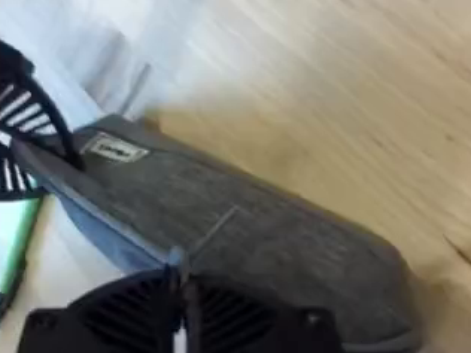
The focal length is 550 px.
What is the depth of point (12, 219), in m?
0.425
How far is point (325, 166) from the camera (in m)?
0.290
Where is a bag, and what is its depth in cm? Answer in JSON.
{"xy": [289, 252], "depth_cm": 23.6}
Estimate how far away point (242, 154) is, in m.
0.317
